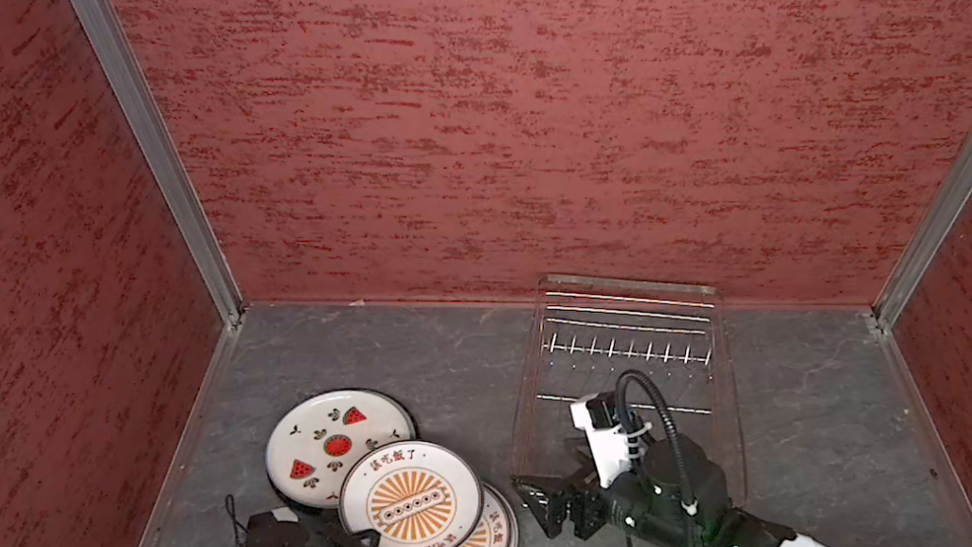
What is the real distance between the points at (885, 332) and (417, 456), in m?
0.92
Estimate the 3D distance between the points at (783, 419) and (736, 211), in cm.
34.6
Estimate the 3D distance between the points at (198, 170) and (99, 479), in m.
0.49
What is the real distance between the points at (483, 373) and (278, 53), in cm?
55.7
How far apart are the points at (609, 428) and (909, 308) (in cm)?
84.2
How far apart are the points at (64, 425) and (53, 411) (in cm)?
2.7
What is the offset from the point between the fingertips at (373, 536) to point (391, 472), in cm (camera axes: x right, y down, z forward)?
0.9, -6.8, 6.7
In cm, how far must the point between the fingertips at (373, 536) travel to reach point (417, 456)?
12.7
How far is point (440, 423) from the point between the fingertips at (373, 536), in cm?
28.6
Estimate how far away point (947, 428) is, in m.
1.12
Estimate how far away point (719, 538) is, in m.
0.65
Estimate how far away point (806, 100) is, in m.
0.98
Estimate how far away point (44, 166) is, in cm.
79.8
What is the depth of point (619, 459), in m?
0.70
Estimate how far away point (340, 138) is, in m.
1.02
